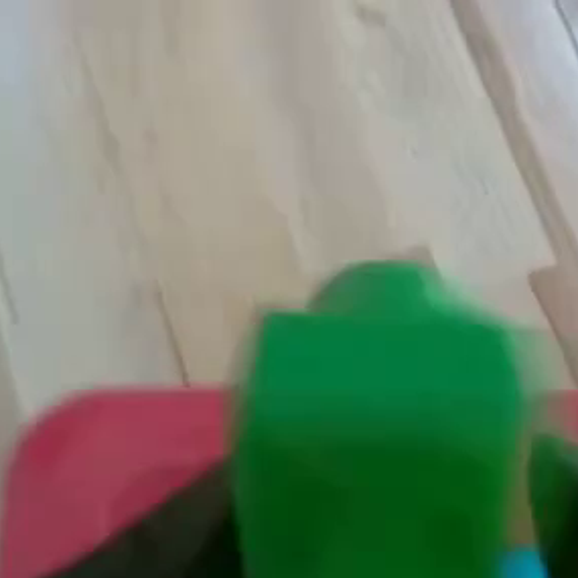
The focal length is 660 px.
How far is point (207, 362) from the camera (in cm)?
20.5
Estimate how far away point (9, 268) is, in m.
0.197
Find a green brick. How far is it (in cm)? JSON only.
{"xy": [374, 487], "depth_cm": 7.6}
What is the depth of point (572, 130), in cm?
25.0
